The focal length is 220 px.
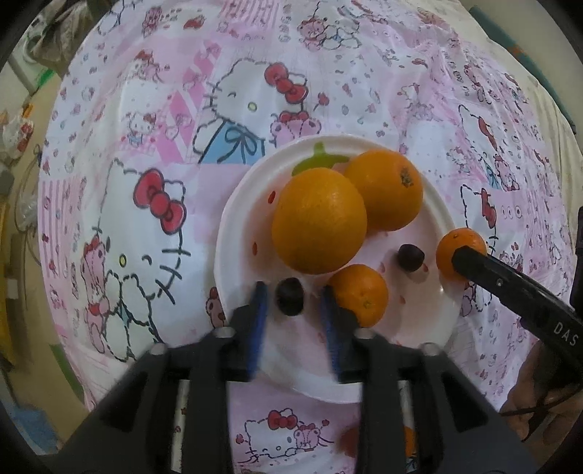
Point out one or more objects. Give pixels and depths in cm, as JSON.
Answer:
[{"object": "dark grape", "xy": [290, 296], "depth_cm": 11.8}, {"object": "white plate", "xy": [233, 233], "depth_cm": 13.3}]

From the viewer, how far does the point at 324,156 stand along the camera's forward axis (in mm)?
164

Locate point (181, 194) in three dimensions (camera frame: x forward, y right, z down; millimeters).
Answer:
(140, -77, -27)

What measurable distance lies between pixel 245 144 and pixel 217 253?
8.6cm

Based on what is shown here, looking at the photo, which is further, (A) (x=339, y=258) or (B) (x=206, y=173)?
(B) (x=206, y=173)

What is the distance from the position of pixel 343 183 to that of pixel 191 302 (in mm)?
112

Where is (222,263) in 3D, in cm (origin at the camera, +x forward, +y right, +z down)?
(12.4, -4.0, 1.7)

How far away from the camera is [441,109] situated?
8.63 inches

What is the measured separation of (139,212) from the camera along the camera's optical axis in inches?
4.56

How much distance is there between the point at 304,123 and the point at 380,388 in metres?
0.189

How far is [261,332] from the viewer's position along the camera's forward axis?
0.087 metres

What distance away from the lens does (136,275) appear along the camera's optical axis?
0.354 ft

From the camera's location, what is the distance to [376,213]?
13.9 centimetres

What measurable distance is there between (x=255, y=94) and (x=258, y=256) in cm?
14.1

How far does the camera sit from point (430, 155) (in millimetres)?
197

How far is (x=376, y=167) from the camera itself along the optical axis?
135mm

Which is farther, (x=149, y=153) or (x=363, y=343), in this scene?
(x=149, y=153)
